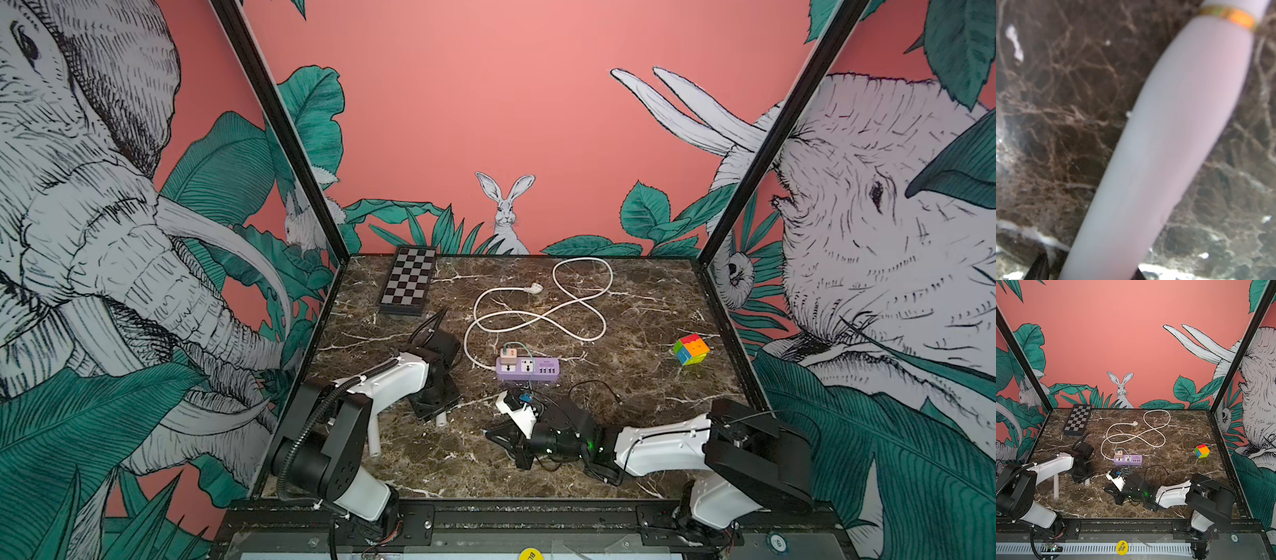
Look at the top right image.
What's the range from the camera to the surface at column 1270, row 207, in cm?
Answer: 10.5 centimeters
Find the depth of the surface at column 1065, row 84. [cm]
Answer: 6.3 centimeters
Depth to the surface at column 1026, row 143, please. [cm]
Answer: 6.5 centimeters
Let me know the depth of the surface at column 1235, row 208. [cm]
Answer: 10.1 centimeters
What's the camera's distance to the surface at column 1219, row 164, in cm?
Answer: 9.0 centimeters
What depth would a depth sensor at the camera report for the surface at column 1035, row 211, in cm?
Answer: 7.4 centimeters
